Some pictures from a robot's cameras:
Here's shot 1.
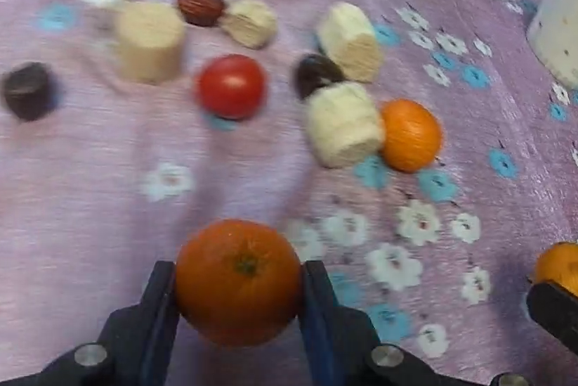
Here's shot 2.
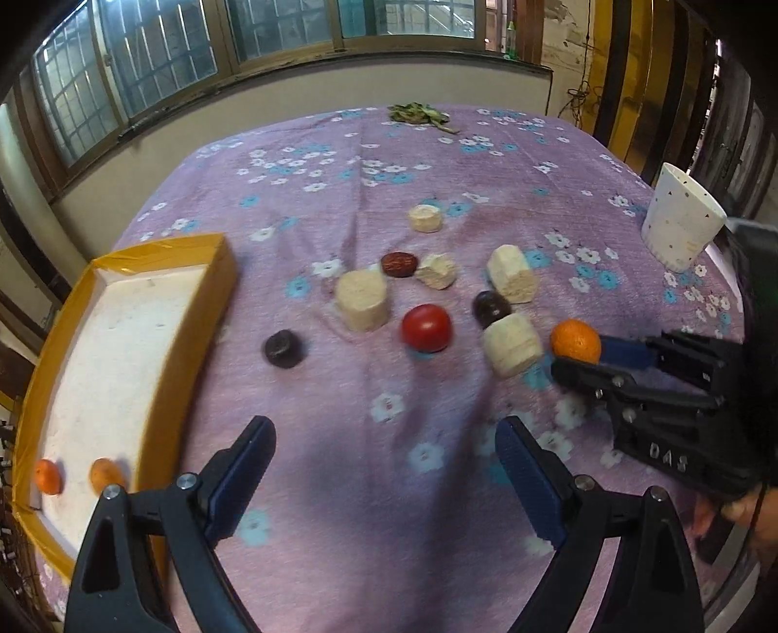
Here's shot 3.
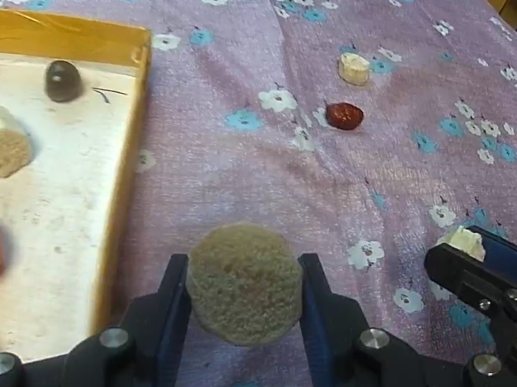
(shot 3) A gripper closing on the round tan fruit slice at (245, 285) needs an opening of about 3.1 cm.
